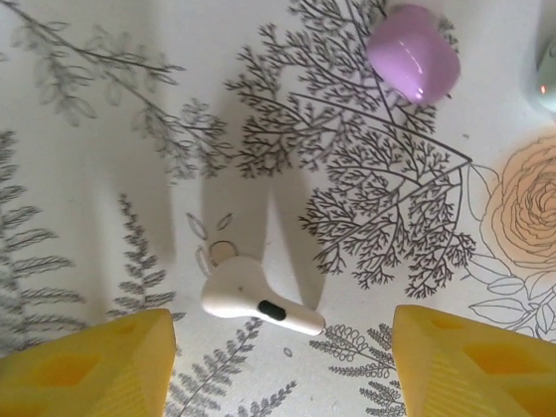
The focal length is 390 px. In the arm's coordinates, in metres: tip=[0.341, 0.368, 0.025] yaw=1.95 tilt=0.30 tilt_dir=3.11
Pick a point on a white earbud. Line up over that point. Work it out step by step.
White earbud: at (238, 292)
Going straight down, the gripper lands at: (283, 323)
Offset right in the picture ≈ -0.010 m
Offset up in the picture ≈ 0.009 m
Picture right, in the arm's axes = (cos(yaw), sin(yaw)) = (cos(1.95), sin(1.95)) = (-0.370, 0.929)
Picture up, in the arm's axes = (-sin(yaw), cos(yaw)) = (-0.929, -0.370)
Move = offset right × picture right + offset up × picture up = -0.010 × (-0.370, 0.929) + 0.009 × (-0.929, -0.370) = (-0.005, -0.013) m
Goal = tip + move = (0.341, 0.368) + (-0.005, -0.013) = (0.336, 0.355) m
Distance to move = √((-0.005)² + (-0.013)²) = 0.014 m
Already lined up (within 0.02 m)? 0.014 < 0.02, so yes
